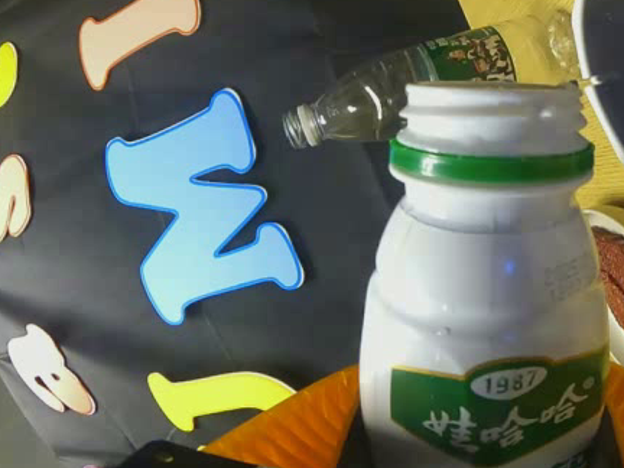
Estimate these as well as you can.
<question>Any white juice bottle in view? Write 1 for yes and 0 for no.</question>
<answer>1</answer>
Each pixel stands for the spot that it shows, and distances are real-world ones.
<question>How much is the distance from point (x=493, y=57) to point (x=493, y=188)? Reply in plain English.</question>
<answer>The straight-line distance between point (x=493, y=57) and point (x=493, y=188) is 24.6 centimeters.</answer>
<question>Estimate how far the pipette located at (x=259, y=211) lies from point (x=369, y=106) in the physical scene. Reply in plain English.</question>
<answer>I don't see the pipette anywhere in the frame.</answer>
